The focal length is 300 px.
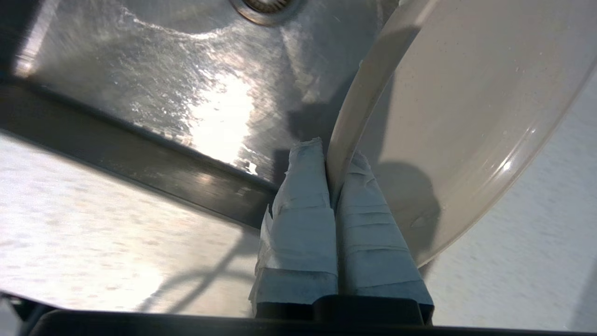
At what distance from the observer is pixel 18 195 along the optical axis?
8.65 inches

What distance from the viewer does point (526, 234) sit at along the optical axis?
0.901 feet

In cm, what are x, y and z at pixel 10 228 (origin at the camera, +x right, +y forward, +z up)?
(-21.0, 21.6, -4.3)

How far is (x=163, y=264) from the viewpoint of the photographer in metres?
0.244

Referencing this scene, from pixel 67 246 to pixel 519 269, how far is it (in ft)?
1.265

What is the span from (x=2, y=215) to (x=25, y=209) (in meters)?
0.013

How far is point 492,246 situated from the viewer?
0.273m

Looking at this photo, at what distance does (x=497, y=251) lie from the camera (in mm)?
273

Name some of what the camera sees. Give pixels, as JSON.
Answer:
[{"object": "cream-white dish", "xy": [467, 117]}]

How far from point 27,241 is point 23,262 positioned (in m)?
0.016

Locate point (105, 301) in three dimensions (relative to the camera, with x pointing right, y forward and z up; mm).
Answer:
(-151, 230, -103)

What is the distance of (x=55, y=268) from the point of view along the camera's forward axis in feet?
0.739

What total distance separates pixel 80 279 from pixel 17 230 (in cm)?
5.6

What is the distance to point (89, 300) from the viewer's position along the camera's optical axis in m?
0.226

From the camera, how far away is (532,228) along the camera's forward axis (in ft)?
0.903
